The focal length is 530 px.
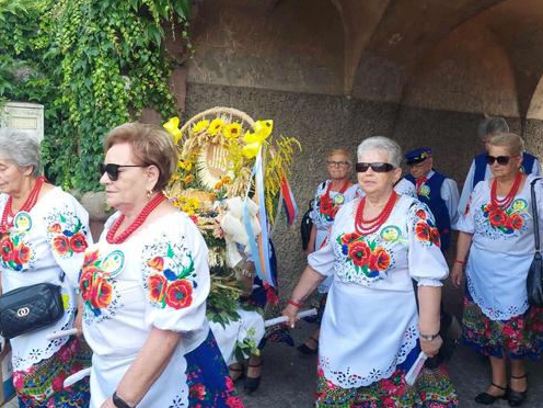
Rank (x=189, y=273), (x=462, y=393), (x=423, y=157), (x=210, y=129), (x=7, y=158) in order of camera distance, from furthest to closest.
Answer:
(x=423, y=157), (x=462, y=393), (x=210, y=129), (x=7, y=158), (x=189, y=273)

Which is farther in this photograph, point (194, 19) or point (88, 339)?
point (194, 19)

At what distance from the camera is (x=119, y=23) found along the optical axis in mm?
4105

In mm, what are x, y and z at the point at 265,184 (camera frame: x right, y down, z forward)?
(-40, -122, 3337)

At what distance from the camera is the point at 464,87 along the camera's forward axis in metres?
7.90

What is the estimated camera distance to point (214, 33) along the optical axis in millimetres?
4973

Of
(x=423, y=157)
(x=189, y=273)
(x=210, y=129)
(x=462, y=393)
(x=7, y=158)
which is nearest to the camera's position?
(x=189, y=273)

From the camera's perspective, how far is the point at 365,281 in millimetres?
2766

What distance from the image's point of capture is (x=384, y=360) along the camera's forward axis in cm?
280

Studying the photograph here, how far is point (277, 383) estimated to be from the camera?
4.11 m

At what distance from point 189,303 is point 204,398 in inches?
20.1

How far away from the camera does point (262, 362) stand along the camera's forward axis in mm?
4274

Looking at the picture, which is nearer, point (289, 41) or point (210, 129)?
point (210, 129)

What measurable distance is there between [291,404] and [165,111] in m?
2.60

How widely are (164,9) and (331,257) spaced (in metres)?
2.47

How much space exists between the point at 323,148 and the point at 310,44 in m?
1.15

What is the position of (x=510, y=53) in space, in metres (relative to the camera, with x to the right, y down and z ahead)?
(3.77, -2.38, 8.47)

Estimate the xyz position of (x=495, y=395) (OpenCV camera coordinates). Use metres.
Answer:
(1.62, 1.39, 3.96)

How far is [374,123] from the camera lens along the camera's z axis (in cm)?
658

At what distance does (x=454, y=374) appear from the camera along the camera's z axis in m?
4.42

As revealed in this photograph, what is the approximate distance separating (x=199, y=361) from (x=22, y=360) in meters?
1.20

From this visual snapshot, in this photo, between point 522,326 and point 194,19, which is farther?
point 194,19

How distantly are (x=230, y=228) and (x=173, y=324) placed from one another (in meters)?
1.24
